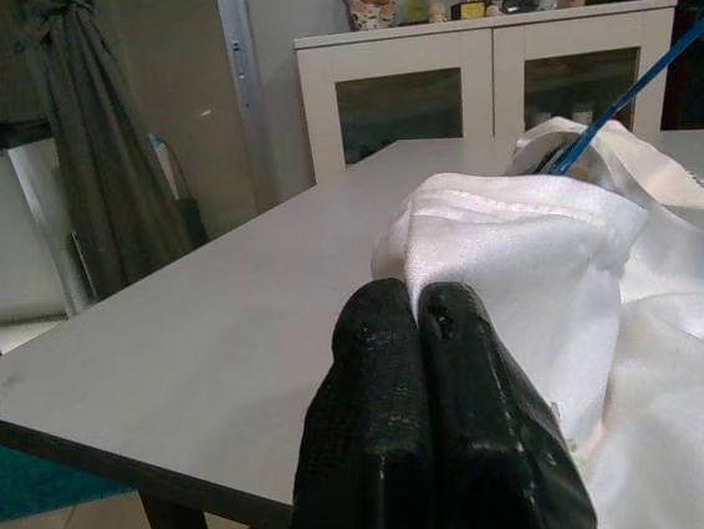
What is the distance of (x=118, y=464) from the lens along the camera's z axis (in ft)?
0.699

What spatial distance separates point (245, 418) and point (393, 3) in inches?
45.75

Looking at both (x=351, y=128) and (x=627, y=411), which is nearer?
(x=627, y=411)

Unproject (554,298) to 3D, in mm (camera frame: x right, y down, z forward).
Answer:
(49, 8, 121)

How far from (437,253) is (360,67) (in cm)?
89.8

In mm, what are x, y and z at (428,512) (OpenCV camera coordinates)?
(9, 30, 60)

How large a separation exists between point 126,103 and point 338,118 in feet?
1.600

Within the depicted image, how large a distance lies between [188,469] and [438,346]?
16.8 cm

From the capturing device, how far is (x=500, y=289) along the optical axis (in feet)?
0.351

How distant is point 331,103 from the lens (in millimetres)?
936

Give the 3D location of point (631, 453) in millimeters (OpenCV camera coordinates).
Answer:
(64, 43, 112)

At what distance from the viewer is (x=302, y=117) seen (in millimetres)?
966

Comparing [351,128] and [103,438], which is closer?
[103,438]

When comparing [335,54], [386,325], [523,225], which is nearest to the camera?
[386,325]

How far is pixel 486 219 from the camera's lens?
0.384 feet

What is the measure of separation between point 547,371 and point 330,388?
0.227ft

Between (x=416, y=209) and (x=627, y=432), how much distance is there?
73mm

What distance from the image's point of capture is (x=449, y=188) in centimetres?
12.3

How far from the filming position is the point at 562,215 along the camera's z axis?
0.424ft

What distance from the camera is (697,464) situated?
104 millimetres

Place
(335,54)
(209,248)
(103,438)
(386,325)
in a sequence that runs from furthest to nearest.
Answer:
(335,54) > (209,248) > (103,438) > (386,325)

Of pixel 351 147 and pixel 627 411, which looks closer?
pixel 627 411

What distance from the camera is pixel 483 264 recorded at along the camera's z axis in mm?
102
